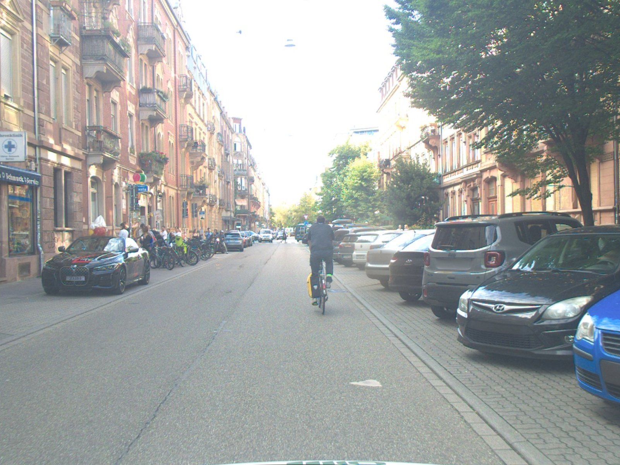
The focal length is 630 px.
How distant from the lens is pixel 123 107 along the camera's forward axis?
31187mm

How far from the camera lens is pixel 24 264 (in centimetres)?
1885

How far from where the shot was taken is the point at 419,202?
4676cm

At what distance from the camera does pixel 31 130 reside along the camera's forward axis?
19733 mm

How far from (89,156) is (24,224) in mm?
5830

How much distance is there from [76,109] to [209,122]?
4179 cm

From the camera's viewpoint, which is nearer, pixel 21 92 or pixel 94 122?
pixel 21 92

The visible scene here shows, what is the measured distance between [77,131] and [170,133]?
19488 mm

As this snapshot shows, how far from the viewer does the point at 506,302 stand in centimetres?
698

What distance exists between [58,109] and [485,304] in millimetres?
19162

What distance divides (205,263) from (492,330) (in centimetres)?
2445

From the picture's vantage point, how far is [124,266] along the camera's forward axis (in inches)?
600

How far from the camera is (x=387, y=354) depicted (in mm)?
7952

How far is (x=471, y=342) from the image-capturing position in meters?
7.21

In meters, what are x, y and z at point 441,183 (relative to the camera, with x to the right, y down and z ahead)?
(10.16, -3.57, 48.24)

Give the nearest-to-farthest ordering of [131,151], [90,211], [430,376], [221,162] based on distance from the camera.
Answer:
[430,376] → [90,211] → [131,151] → [221,162]

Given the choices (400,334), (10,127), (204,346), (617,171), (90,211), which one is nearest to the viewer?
(204,346)

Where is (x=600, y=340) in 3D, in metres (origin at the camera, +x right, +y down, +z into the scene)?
(2.28, 0.81, 4.93)

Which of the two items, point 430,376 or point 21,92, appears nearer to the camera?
point 430,376

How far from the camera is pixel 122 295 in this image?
14.9 meters

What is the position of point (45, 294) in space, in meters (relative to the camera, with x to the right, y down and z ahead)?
(-6.35, 1.43, 14.96)

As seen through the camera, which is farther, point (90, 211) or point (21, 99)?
point (90, 211)

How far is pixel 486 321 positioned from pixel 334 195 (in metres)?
67.8
